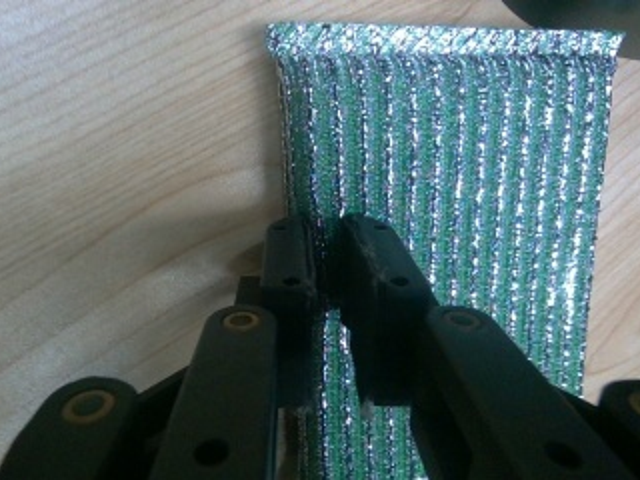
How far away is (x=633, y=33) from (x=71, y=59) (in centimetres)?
12.8

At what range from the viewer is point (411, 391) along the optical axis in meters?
0.079

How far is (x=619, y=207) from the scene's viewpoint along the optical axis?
153 millimetres

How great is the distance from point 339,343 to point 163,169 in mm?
58

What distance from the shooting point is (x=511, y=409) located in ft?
0.185

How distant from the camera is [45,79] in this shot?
0.088 meters

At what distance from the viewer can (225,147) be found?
104mm

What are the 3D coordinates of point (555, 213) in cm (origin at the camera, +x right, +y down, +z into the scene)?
(5.9, -0.7, 11.4)

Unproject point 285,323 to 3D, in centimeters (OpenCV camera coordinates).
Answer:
(-0.6, 1.4, 7.5)

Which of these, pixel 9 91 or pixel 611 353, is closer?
pixel 9 91

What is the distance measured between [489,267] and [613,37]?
60 mm

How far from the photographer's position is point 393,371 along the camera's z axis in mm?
79

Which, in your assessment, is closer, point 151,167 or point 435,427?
point 435,427

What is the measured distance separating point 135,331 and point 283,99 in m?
0.066

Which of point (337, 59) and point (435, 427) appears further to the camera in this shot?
point (337, 59)

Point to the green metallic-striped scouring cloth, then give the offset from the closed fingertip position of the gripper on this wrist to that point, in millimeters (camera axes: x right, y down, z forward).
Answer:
(453,189), offset (30, -14, -8)

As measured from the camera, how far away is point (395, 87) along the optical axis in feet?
0.311

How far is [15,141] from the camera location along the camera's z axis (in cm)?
8.8
